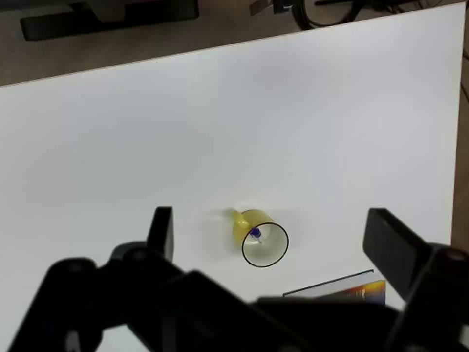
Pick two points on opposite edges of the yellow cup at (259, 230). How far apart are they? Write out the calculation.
Real span ≈ 11.7 cm
Opposite edges: (259, 210), (261, 266)
Span in pixels = √((261 − 259)² + (266 − 210)²) = 56 px
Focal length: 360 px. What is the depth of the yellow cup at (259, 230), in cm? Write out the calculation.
Distance from the camera = focal length × real span ÷ span in pixels = 360 × 11.7 ÷ 56 = 75.2 cm
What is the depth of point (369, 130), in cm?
76.5
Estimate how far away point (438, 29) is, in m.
0.724
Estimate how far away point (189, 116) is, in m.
0.682
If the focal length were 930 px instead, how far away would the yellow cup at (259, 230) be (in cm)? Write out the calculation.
Distance from the camera = focal length × real span ÷ span in pixels = 930 × 11.7 ÷ 56 = 194.3 cm
